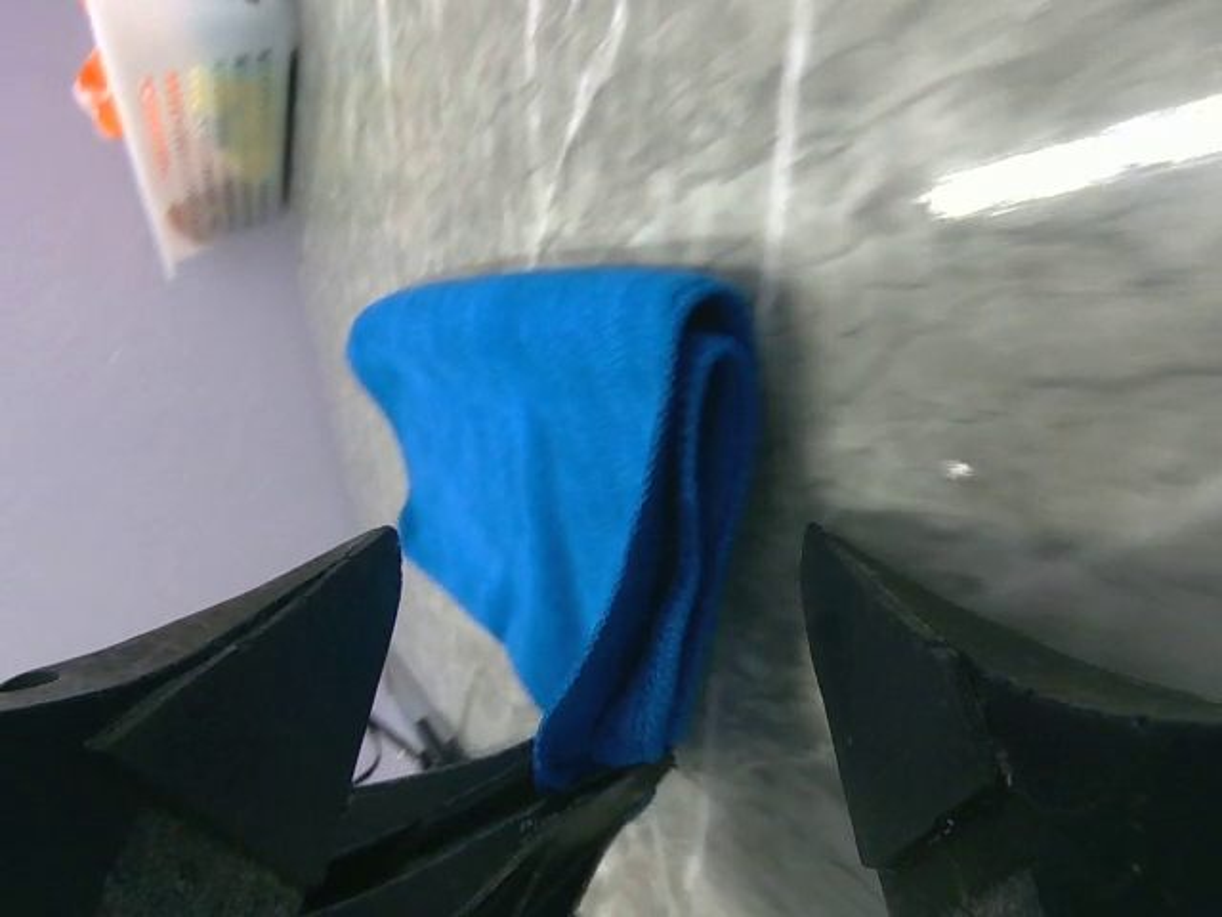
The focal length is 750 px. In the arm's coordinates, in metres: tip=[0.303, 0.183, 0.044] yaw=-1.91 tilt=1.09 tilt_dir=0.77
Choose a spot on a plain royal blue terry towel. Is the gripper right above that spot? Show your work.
Plain royal blue terry towel: pixel (569, 409)
Spot straight below the gripper: (672, 524)
Error right in the image ≈ -0.058 m
Error up in the image ≈ 0.004 m
Image right, in the arm's axes = (cos(yaw), sin(yaw)) = (cos(-1.91), sin(-1.91)) = (-0.333, -0.943)
Image up, in the arm's axes = (-sin(yaw), cos(yaw)) = (0.943, -0.333)
Move = error right × image right + error up × image up = -0.058 × (-0.333, -0.943) + 0.004 × (0.943, -0.333) = (0.023, 0.053) m
Goal = tip + move = (0.303, 0.183) + (0.023, 0.053) = (0.326, 0.236) m
Length of the move = √(0.023² + 0.053²) = 0.058 m
Lined up (within 0.02 m)? 0.058 ≥ 0.02, so no
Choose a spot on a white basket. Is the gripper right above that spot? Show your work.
White basket: pixel (197, 67)
Spot straight below the gripper: (672, 524)
Error right in the image ≈ -0.433 m
Error up in the image ≈ 0.090 m
Image right, in the arm's axes = (cos(yaw), sin(yaw)) = (cos(-1.91), sin(-1.91)) = (-0.333, -0.943)
Image up, in the arm's axes = (-sin(yaw), cos(yaw)) = (0.943, -0.333)
Move = error right × image right + error up × image up = -0.433 × (-0.333, -0.943) + 0.090 × (0.943, -0.333) = (0.229, 0.378) m
Goal = tip + move = (0.303, 0.183) + (0.229, 0.378) = (0.532, 0.561) m
Length of the move = √(0.229² + 0.378²) = 0.442 m
Lined up (within 0.02 m)? 0.442 ≥ 0.02, so no
